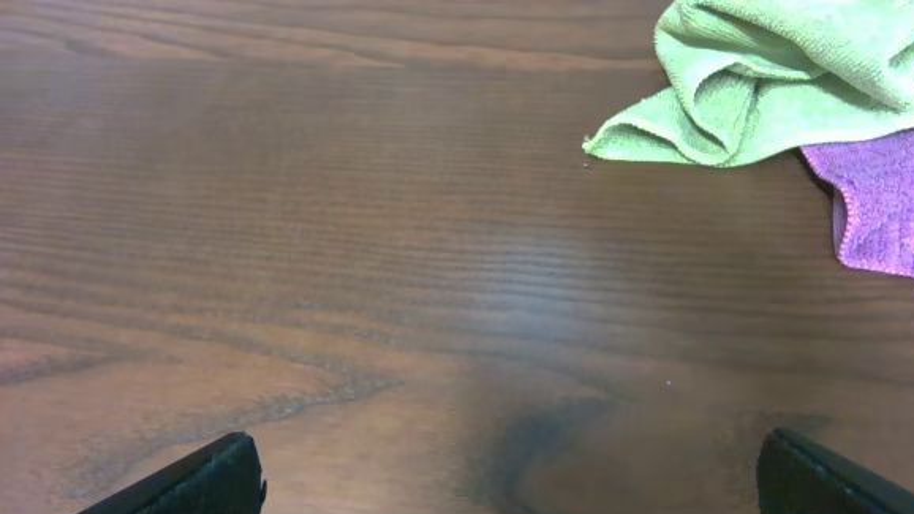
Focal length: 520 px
Operator: If the gripper wants to line up with the green cloth located at 799,71, which way should it move laterally?
[A] left [B] right
Robot: B
Operator: Pick right or left: which side of the gripper is the purple cloth located at 887,171 on in the image?
[A] left [B] right
Robot: B
